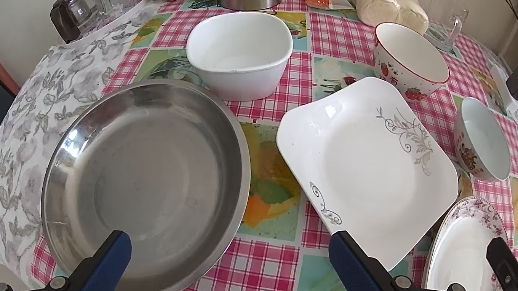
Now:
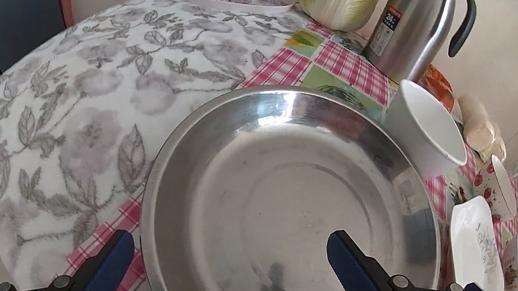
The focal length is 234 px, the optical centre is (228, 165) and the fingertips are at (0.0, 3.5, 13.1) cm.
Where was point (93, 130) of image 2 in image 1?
[31, 182]
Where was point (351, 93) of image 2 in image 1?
[182, 55]
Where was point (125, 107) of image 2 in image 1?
[41, 159]
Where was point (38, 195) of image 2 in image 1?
[19, 230]
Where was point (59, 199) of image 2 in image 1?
[27, 227]
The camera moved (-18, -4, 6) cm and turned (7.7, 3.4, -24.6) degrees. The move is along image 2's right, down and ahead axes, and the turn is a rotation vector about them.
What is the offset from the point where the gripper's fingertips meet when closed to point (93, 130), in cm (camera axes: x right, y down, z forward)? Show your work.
In image 1: (31, 182)
Lens distortion: too large to triangulate
Depth ≈ 18.2 cm
Right of the camera ≈ -12.1 cm
Down from the camera ≈ -3.1 cm
From the fingertips = (right, down, depth) - fingertips = (-12.1, -3.1, 18.2) - (0.0, 3.5, 13.1) = (-12.1, -6.6, 5.1) cm
Would closing now pinch that exact spot? no
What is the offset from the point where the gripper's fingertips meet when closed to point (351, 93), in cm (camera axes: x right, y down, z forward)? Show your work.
In image 1: (182, 55)
Lens distortion: too large to triangulate
Depth ≈ 26.4 cm
Right of the camera ≈ 15.9 cm
Down from the camera ≈ -9.5 cm
From the fingertips = (right, down, depth) - fingertips = (15.9, -9.5, 26.4) - (0.0, 3.5, 13.1) = (15.9, -13.0, 13.3) cm
Would closing now pinch that exact spot? no
